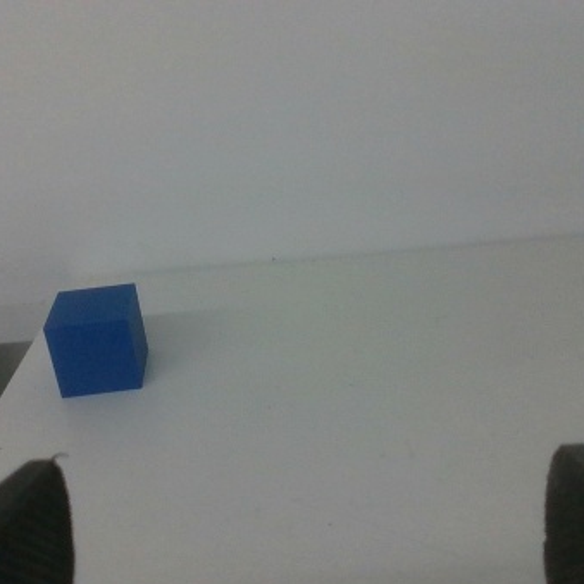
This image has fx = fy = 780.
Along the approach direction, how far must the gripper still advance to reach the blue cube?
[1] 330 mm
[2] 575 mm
1
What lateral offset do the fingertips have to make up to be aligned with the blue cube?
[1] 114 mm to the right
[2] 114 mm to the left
2
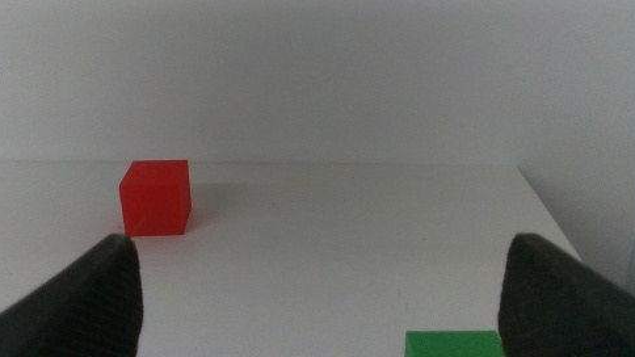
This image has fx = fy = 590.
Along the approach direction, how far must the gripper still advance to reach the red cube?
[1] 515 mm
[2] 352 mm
2
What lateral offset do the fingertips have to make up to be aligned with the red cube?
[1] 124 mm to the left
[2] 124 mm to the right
1
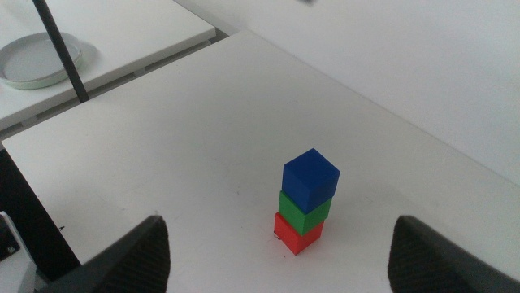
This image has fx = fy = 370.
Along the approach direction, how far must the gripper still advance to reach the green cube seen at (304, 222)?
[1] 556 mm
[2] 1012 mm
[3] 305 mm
3
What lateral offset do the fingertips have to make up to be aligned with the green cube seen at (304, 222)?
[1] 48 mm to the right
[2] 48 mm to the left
1
